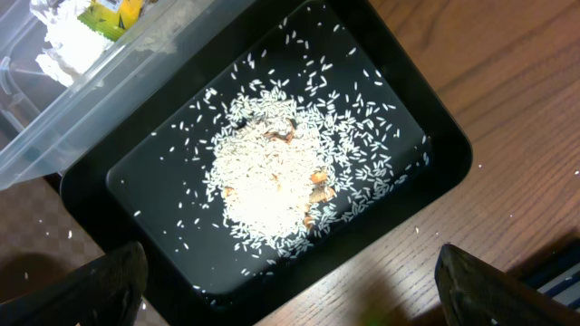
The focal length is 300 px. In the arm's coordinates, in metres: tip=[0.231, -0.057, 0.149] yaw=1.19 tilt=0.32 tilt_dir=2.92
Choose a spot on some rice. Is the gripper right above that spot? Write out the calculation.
Rice: pixel (271, 172)
Going straight down, the gripper lands at: (297, 182)
Gap right in the picture ≈ -0.021 m
Gap up in the picture ≈ 0.008 m
Picture right, in the arm's axes = (cos(yaw), sin(yaw)) = (cos(1.19), sin(1.19)) = (0.372, 0.928)
Picture up, in the arm's axes = (-sin(yaw), cos(yaw)) = (-0.928, 0.372)
Move = gap right × picture right + gap up × picture up = -0.021 × (0.372, 0.928) + 0.008 × (-0.928, 0.372) = (-0.015, -0.017) m
Target = tip + move = (0.231, -0.057) + (-0.015, -0.017) = (0.216, -0.074) m
Distance to move = √((-0.015)² + (-0.017)²) = 0.023 m
Lined up (within 0.02 m)? 0.023 ≥ 0.02, so no
